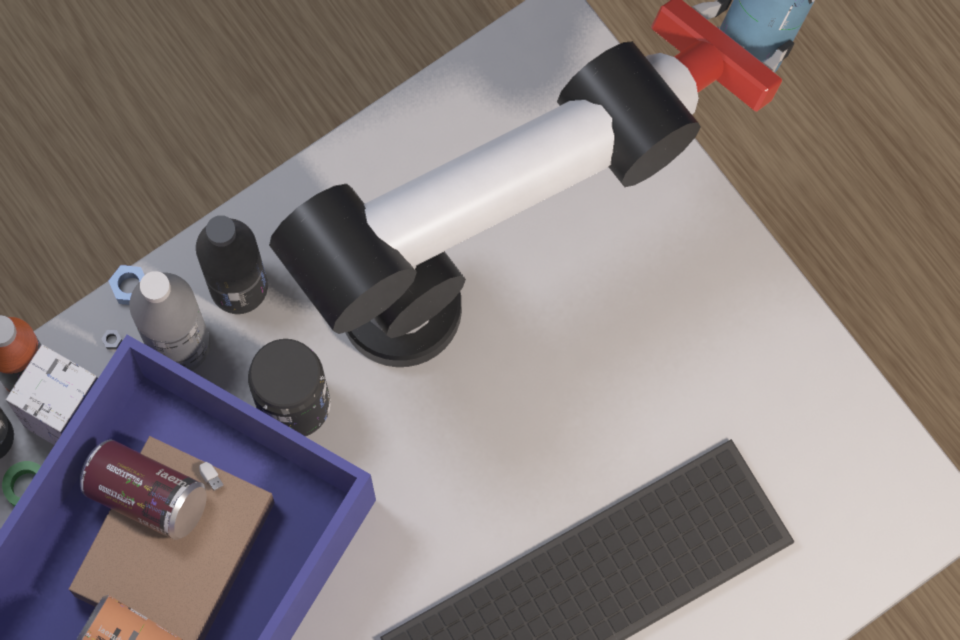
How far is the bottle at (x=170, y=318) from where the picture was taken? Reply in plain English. The bottle at (x=170, y=318) is at a depth of 2.87 meters.
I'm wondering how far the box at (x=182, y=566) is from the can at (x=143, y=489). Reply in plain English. Measured point to point, the can at (x=143, y=489) and the box at (x=182, y=566) are 0.10 meters apart.
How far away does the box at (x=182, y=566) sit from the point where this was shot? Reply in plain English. The box at (x=182, y=566) is at a depth of 2.92 meters.
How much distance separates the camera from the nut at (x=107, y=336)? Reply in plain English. The nut at (x=107, y=336) sits 3.03 meters from the camera.
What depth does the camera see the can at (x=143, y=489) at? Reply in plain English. Along the camera's viewing axis, the can at (x=143, y=489) is 2.88 meters out.
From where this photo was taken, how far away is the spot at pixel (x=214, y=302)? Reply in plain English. Looking through the camera, the spot at pixel (x=214, y=302) is about 3.04 meters away.
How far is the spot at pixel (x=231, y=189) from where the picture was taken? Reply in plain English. The picture puts the spot at pixel (x=231, y=189) at a depth of 3.90 meters.
